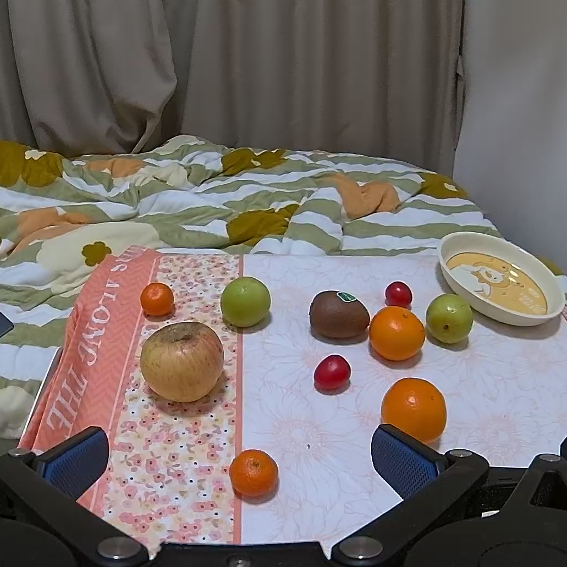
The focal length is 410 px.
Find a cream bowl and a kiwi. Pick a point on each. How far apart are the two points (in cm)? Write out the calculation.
Cream bowl: pixel (461, 242), depth ≈ 53.2 cm
Kiwi: pixel (336, 314), depth ≈ 39.9 cm
Difference in the image plane ≈ 25.7 cm
Depth difference = 53.2 − 39.9 = 13.3 cm
Distance = √(difference in the image plane² + depth difference²) = √(25.7² + 13.3²) = 28.9 cm
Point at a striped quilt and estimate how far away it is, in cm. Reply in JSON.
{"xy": [31, 220], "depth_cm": 92.2}
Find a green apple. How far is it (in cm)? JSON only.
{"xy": [449, 314], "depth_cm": 38.9}
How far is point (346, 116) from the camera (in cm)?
140.7
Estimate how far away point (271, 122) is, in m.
1.434
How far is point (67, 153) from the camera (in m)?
1.347
